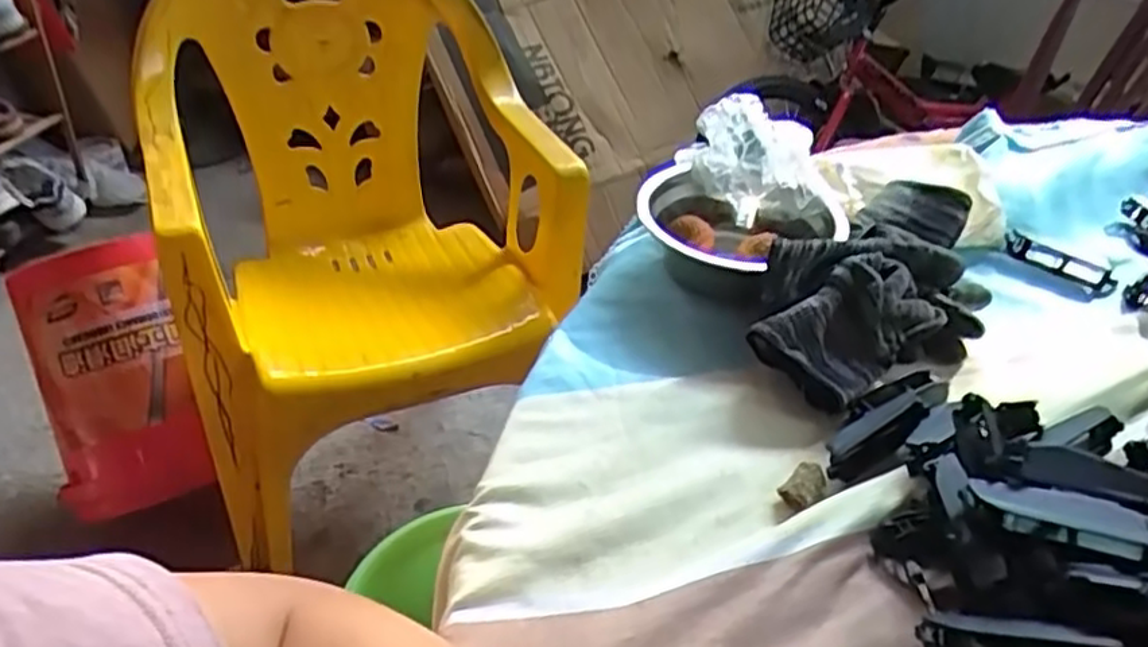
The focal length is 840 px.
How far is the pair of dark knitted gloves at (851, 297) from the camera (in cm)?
52.6
